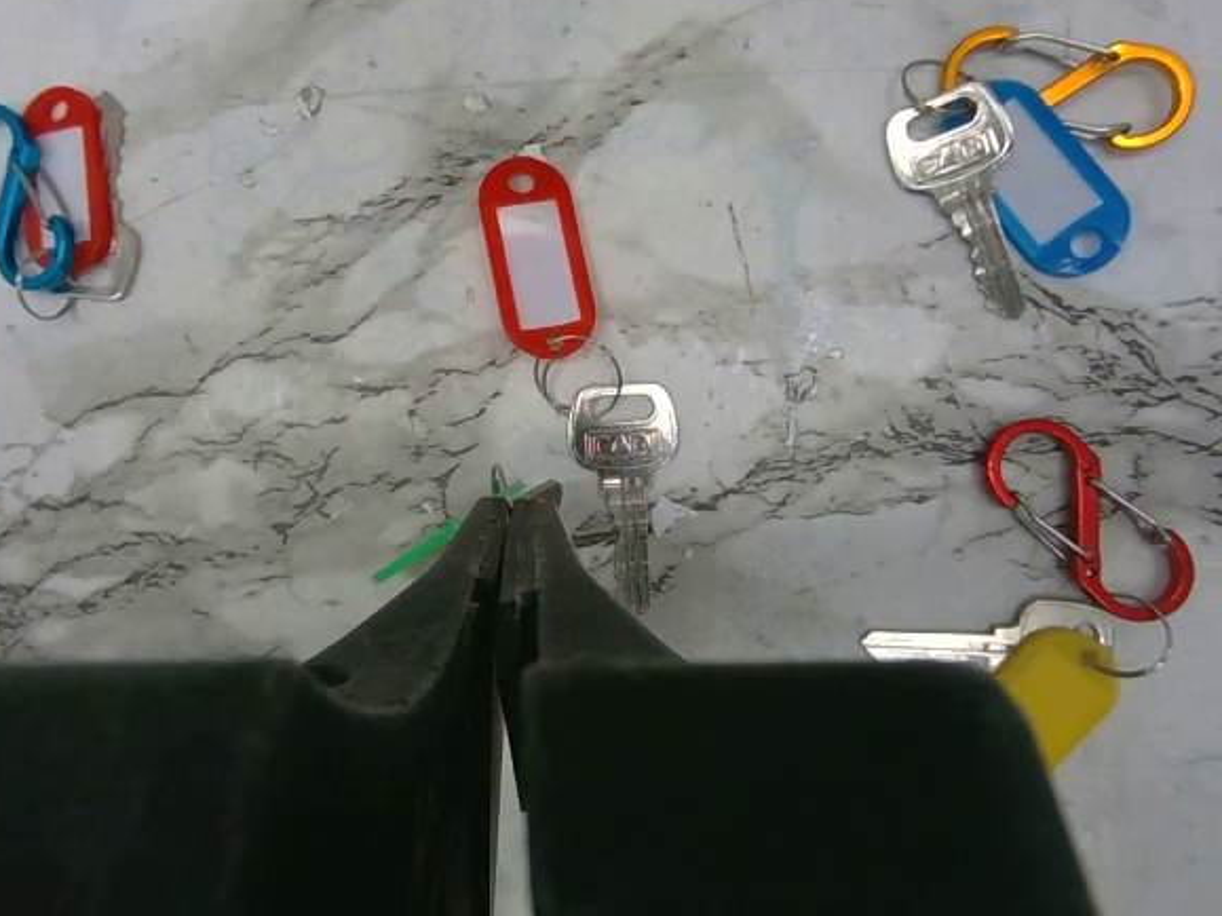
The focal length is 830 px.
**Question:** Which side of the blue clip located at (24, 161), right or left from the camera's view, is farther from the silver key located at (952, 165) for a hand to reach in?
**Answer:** left

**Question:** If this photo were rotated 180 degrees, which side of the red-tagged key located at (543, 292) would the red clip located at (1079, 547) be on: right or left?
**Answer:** left

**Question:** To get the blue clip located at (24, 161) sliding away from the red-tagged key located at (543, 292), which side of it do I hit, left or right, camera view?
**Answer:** right

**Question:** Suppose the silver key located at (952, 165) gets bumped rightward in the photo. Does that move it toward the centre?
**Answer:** no

